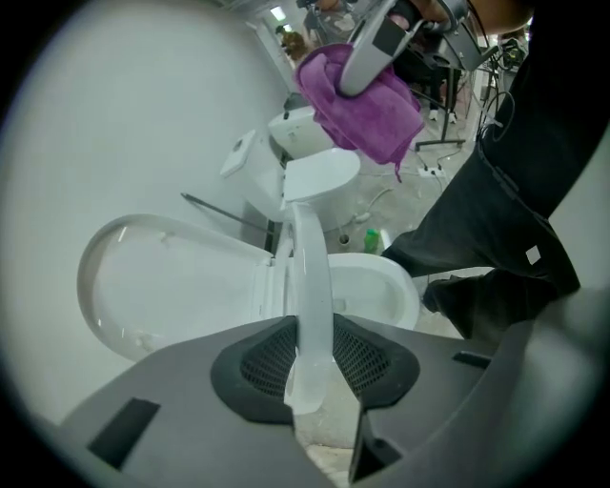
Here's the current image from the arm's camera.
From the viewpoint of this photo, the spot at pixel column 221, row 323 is 399 mm away.
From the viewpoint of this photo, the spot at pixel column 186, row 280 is 341 mm away.
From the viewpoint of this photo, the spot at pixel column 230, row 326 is 420 mm away.
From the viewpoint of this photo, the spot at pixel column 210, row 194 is 750 mm away.
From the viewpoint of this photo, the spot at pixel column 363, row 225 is 1033 mm away.
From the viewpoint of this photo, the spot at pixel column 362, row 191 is 1135 mm away.
